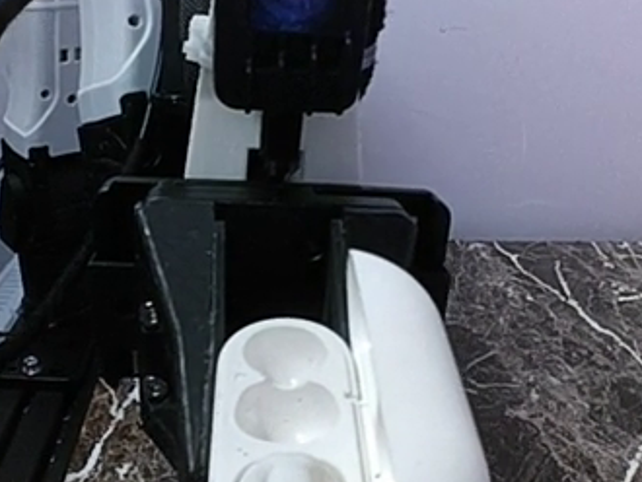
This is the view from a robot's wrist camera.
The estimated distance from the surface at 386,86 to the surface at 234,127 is twenty inches.
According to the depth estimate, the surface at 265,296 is seven inches from the camera.
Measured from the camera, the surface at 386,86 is twenty-six inches away.
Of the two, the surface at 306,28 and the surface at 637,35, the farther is the surface at 637,35.
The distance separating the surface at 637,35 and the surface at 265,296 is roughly twenty-six inches.
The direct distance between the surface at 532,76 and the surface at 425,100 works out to five inches.
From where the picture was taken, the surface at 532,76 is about twenty-seven inches away.
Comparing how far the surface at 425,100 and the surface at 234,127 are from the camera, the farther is the surface at 425,100.
